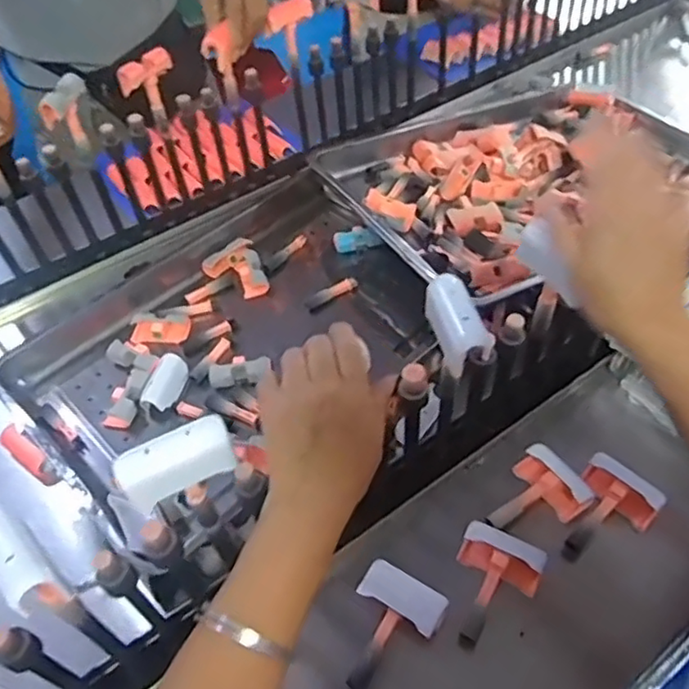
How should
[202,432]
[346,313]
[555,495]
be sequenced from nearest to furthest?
[202,432], [555,495], [346,313]

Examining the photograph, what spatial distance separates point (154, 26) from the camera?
1.148m

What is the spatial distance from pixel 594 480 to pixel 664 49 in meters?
1.209

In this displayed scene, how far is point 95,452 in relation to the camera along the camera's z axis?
0.725 m

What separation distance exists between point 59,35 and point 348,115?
0.554 meters

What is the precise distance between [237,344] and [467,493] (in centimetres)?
35.8

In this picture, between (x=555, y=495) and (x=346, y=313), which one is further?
(x=346, y=313)

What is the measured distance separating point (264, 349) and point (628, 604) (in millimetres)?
516

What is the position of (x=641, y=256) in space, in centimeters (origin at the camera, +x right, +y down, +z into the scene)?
(19.3, -5.7, 40.3)

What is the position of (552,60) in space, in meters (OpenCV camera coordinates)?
(0.429, -0.586, 1.280)

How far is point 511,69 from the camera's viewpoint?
123.1 centimetres

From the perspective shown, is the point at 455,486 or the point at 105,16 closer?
the point at 455,486

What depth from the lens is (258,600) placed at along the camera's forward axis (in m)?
0.356

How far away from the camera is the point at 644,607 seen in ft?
2.150

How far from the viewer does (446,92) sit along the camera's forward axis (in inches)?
46.33

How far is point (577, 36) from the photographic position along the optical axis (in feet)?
4.265

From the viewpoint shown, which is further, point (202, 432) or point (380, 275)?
point (380, 275)

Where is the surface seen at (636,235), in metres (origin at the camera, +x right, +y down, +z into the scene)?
(0.191, -0.071, 0.407)

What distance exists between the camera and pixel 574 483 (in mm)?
619

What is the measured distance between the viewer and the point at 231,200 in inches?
39.86

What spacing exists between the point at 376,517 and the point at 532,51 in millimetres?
1061

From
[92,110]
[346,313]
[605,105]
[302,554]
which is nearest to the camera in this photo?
[302,554]

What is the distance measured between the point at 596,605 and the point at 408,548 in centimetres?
22.8
